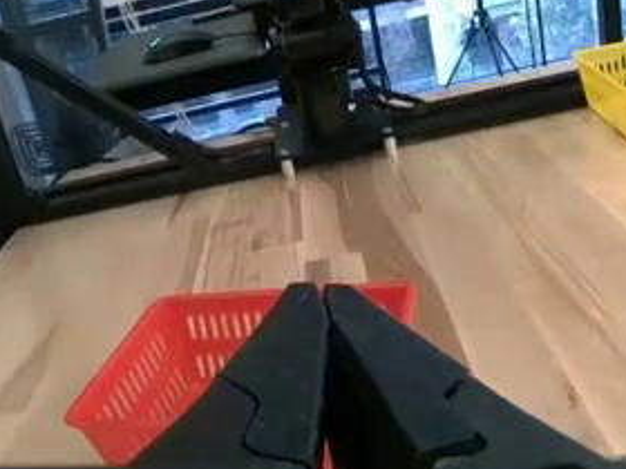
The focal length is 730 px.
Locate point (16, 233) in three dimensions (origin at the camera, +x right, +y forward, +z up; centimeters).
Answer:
(-32.3, 76.8, 0.1)

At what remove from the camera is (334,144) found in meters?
0.747

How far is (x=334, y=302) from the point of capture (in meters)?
0.099

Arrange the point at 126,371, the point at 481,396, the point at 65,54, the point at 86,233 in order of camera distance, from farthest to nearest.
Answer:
the point at 65,54
the point at 86,233
the point at 126,371
the point at 481,396

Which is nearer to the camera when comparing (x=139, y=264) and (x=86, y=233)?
(x=139, y=264)

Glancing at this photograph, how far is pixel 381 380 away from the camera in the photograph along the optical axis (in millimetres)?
75

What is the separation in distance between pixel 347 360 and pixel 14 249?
2.333 feet

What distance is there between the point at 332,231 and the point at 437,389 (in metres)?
0.528

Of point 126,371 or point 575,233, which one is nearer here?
point 126,371

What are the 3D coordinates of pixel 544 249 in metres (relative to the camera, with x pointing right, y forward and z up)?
(0.155, 0.502, -0.009)

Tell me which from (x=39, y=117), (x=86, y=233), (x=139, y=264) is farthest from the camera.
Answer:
(x=39, y=117)

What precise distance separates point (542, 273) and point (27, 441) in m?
0.331

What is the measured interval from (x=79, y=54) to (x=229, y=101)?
687 millimetres

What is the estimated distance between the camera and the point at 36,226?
776 millimetres

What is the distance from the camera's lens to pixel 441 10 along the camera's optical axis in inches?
133.55

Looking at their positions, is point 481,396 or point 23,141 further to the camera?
point 23,141

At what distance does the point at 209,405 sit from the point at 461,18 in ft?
11.725

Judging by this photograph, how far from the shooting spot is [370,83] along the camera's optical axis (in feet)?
2.500

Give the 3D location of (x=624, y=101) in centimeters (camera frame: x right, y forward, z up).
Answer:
(26.3, 62.5, 11.3)

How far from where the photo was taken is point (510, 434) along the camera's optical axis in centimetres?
6.5

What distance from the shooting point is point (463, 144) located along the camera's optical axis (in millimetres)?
727

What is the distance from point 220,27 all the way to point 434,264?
920 mm

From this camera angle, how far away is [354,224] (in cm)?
60.6
